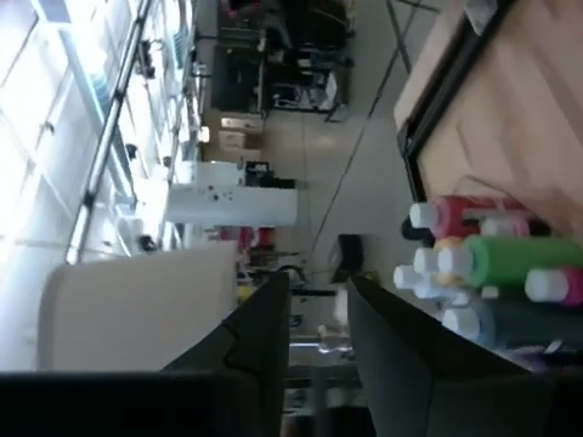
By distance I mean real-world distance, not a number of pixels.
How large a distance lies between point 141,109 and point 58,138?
45.88 inches

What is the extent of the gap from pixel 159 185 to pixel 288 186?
1.810m

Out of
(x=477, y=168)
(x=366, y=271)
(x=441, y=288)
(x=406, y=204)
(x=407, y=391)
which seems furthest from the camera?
(x=366, y=271)

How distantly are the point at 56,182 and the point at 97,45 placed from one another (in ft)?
4.624

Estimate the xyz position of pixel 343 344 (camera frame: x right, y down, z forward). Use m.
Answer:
(0.068, 0.166, 0.518)

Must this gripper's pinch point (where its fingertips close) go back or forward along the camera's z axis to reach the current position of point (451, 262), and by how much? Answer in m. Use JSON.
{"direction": "forward", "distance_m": 0.258}

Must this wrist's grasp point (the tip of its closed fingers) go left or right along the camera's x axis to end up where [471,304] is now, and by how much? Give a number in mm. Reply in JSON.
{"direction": "right", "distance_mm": 161}

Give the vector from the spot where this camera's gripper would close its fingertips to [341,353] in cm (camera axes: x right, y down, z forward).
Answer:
(5.9, 15.9, 40.9)

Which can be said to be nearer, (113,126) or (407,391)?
(407,391)

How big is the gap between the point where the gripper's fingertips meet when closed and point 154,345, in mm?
362

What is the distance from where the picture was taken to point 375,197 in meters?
3.488

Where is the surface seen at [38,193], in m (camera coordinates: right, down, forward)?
(-2.265, -0.223, 3.438)

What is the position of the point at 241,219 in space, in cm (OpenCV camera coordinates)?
(-69.1, 0.9, 535.5)

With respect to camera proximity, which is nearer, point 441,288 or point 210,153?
point 441,288

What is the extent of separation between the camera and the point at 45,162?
3525 millimetres

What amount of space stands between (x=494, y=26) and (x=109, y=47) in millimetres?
4389

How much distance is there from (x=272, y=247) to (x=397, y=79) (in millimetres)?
3241

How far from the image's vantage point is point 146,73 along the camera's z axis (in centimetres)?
464.7

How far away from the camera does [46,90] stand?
3.539 m

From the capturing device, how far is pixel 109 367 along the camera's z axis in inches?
16.35

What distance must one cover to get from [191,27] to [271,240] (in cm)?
308.2

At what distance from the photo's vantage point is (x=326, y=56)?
4.600 meters

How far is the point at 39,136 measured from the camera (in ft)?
11.297

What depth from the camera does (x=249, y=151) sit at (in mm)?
5325

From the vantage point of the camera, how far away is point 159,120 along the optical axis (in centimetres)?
482.4

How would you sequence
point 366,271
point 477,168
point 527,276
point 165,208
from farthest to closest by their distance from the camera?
point 165,208
point 366,271
point 477,168
point 527,276
